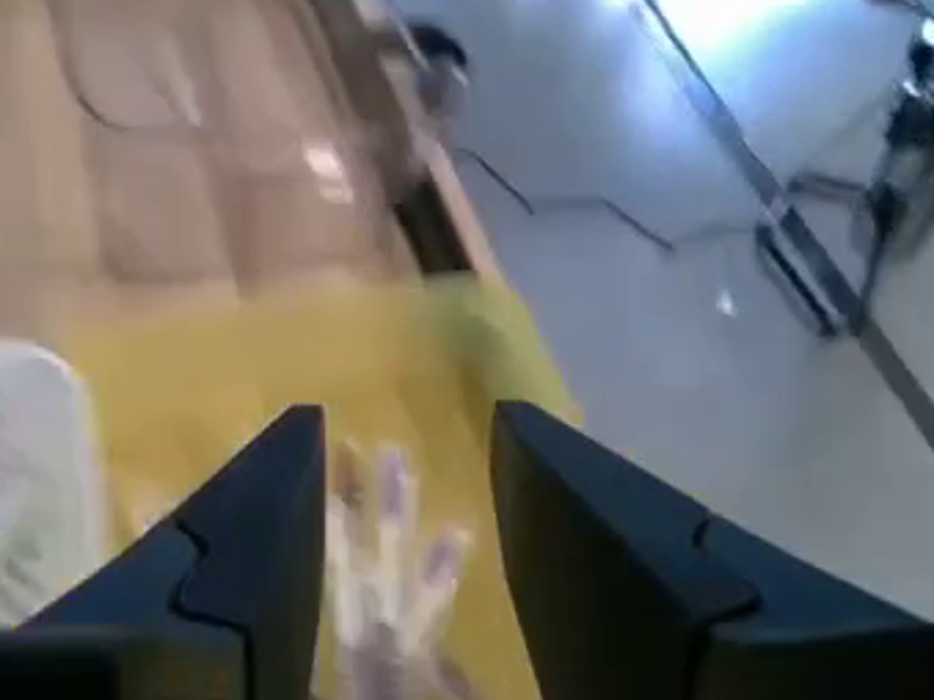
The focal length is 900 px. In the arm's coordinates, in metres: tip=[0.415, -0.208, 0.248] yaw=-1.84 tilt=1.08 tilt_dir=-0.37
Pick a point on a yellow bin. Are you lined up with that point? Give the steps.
Yellow bin: pixel (238, 406)
Spot straight below the gripper: below the picture
Gap right in the picture ~ -0.010 m
Gap up in the picture ~ 0.155 m
Picture right, in the arm's axes = (cos(yaw), sin(yaw)) = (cos(-1.84), sin(-1.84)) = (-0.266, -0.964)
Picture up, in the arm's axes = (-sin(yaw), cos(yaw)) = (0.964, -0.266)
Move = gap right * picture right + gap up * picture up = -0.010 * (-0.266, -0.964) + 0.155 * (0.964, -0.266) = (0.152, -0.032) m
Goal = tip + move = (0.415, -0.208) + (0.152, -0.032) = (0.567, -0.240) m
Distance to move = sqrt(0.152**2 + (-0.032)**2) = 0.155 m
Lined up (within 0.02 m)? 0.155 >= 0.02, so no
